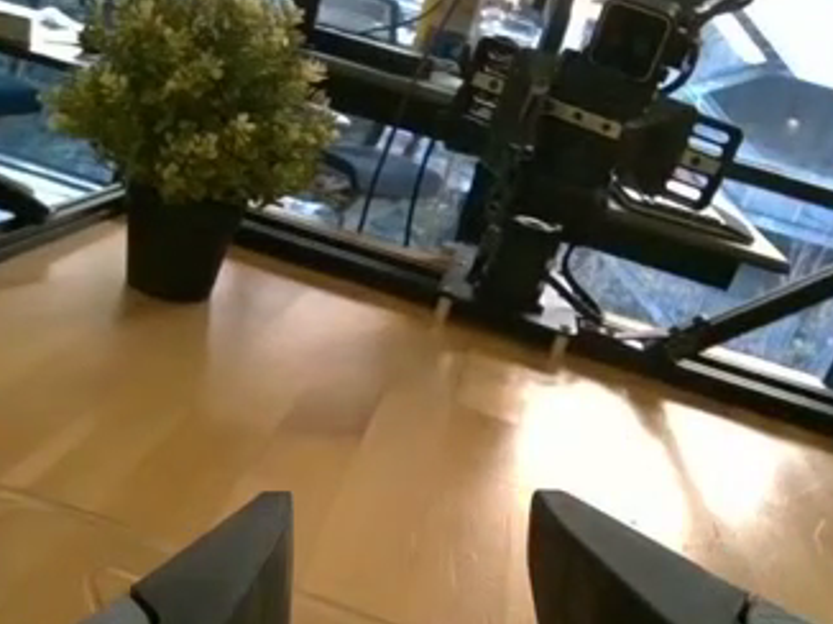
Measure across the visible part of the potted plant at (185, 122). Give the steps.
Actual size: about 16.0 cm
Edge pixels: (85, 33), (272, 199)
Apparent size = sqrt((272 - 85)^2 + (199 - 33)^2) = 250 px
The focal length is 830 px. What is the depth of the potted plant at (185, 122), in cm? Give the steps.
Distance from the camera = focal length * actual size / apparent size = 830 * 16.0 / 250 = 53.1 cm
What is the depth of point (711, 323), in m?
0.719
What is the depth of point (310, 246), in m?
0.776
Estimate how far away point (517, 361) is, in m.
0.690
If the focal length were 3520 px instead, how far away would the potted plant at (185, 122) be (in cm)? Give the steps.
Distance from the camera = focal length * actual size / apparent size = 3520 * 16.0 / 250 = 225.3 cm
